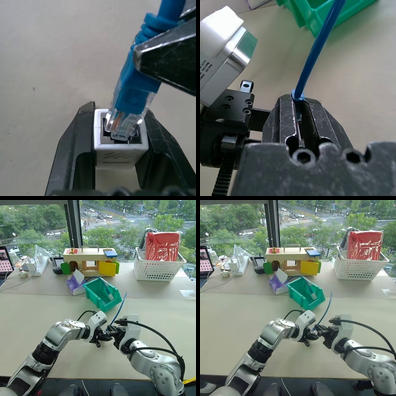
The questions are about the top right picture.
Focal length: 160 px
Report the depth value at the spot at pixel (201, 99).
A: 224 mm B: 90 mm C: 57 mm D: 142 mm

B

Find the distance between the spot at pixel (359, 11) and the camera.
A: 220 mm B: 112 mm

A

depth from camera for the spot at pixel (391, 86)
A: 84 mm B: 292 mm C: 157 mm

C

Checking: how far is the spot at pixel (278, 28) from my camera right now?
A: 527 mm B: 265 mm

B

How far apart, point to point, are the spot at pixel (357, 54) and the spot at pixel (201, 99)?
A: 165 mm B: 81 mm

A

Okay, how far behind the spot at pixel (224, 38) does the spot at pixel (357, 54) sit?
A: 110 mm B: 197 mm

A

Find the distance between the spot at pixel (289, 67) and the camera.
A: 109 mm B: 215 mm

B

